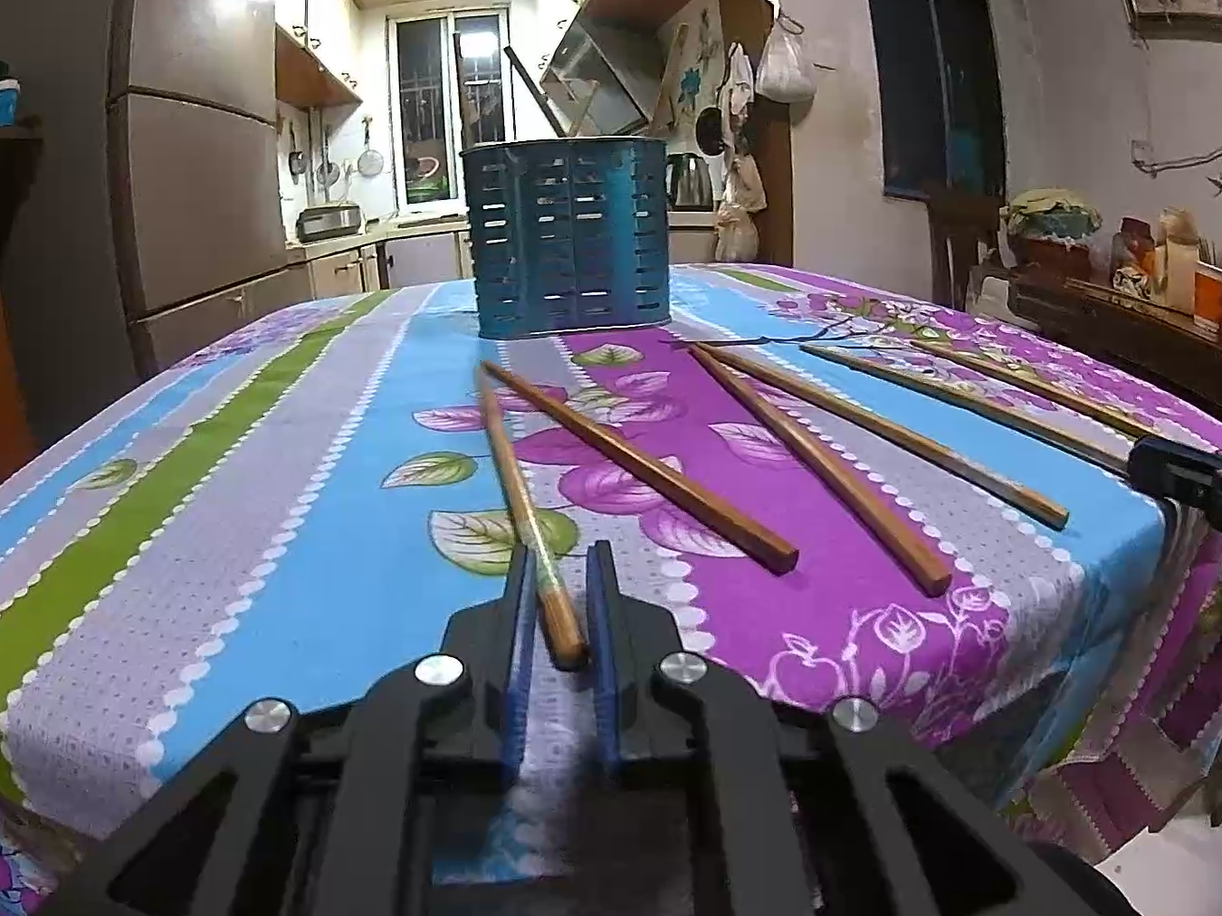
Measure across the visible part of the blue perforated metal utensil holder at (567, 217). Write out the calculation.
True size ≈ 14.2 cm
Edges: (470, 243), (666, 225)
Size in the image = √((666 - 470)² + (243 - 225)²) = 197 px
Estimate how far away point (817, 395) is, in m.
0.236
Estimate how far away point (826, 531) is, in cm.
14.3
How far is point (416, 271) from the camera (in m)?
2.890
